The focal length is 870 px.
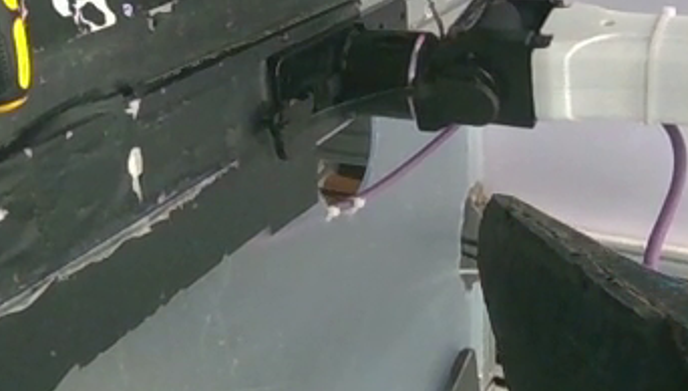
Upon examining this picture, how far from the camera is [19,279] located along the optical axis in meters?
0.39

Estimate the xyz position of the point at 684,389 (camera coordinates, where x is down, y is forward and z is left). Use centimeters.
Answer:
(1.8, 8.9, -3.2)

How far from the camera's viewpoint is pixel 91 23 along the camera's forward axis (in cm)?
39.7

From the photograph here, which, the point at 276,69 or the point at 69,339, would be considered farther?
the point at 276,69

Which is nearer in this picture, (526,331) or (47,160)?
(526,331)

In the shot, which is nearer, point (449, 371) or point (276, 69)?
point (276, 69)

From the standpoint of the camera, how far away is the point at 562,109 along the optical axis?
1.741 feet

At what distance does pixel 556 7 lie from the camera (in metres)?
0.55

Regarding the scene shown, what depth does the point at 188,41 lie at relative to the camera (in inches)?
18.64

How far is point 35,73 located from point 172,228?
13.3cm

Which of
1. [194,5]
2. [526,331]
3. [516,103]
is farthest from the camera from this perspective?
[516,103]

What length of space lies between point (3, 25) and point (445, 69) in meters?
0.31

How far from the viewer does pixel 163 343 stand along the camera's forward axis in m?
0.49

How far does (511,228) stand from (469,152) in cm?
77.0

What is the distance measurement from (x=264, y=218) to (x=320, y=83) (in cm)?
10.0

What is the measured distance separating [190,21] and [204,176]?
0.297 feet

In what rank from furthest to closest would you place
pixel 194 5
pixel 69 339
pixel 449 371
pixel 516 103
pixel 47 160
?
1. pixel 449 371
2. pixel 516 103
3. pixel 194 5
4. pixel 69 339
5. pixel 47 160

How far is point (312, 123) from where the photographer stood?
1.923ft

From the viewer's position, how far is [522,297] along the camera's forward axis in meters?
0.13

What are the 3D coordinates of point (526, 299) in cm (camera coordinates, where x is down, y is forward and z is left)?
(1.4, 13.2, -2.6)

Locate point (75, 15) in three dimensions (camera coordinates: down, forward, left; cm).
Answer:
(-8.3, 38.7, 12.5)

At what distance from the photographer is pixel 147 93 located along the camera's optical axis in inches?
17.68

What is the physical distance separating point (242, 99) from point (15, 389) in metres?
0.22
